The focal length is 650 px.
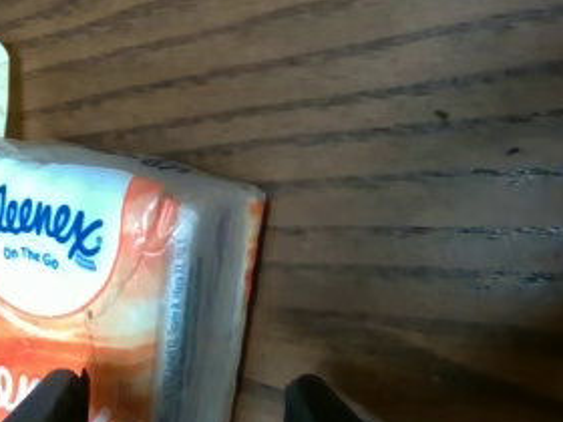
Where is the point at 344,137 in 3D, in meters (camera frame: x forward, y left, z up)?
(0.104, -0.009, 0.012)

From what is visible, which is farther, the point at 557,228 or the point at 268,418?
the point at 268,418

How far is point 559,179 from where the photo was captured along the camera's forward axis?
3.60 inches

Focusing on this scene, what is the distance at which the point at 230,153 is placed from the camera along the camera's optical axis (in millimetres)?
113

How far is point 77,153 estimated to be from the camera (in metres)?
0.12

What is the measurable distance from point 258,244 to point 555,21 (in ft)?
0.18

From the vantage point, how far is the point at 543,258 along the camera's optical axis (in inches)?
3.67

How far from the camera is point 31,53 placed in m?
0.13

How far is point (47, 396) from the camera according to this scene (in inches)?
3.14

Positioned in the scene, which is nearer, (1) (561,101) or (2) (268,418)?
(1) (561,101)

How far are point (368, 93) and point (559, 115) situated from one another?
0.03m

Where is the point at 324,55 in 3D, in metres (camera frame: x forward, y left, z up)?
(0.104, -0.007, 0.025)

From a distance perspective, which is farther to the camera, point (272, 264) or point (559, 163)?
point (272, 264)

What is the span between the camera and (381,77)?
0.329 feet

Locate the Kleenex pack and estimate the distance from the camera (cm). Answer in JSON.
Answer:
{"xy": [81, 280], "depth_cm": 10.0}

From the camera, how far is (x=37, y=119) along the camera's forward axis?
13.4 centimetres

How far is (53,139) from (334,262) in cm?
6.5

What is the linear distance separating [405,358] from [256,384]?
0.03 metres

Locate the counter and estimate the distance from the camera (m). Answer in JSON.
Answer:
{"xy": [521, 109], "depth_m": 0.092}
